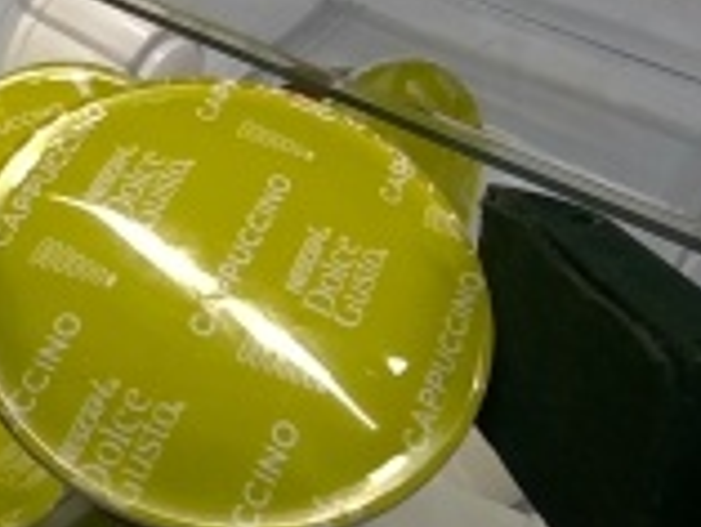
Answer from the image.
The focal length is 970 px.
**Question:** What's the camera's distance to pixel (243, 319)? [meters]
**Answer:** Roughly 0.086 meters from the viewpoint.

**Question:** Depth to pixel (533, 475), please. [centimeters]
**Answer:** The depth is 9.2 centimeters.

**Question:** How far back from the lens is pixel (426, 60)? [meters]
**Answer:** Approximately 0.194 meters.

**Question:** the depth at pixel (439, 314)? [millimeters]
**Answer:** I'd say 91 millimeters.

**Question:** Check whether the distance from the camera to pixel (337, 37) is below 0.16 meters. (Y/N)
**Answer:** N

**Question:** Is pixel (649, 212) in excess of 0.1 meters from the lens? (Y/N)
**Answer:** Y

